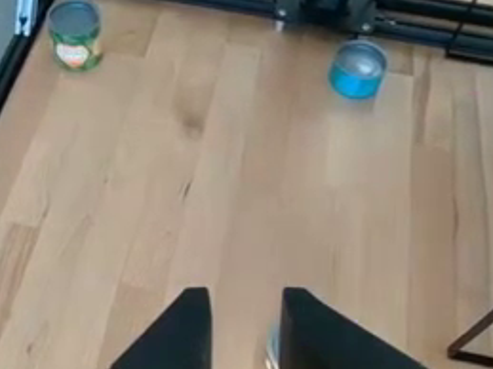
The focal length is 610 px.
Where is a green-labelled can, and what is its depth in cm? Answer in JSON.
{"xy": [75, 12], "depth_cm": 72.4}
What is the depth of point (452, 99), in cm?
74.5
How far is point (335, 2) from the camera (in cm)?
77.3
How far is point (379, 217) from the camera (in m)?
0.66
